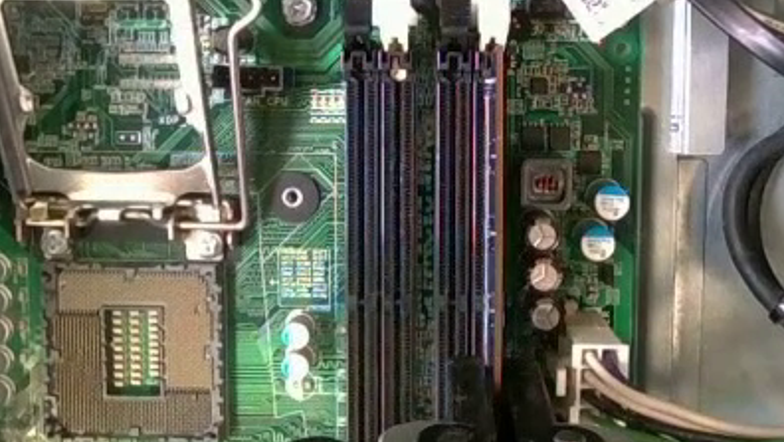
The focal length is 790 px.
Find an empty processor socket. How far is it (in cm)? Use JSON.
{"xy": [133, 347], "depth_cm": 18.5}
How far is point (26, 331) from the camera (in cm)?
18.5
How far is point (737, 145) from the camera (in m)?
0.19
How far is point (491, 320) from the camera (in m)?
0.17
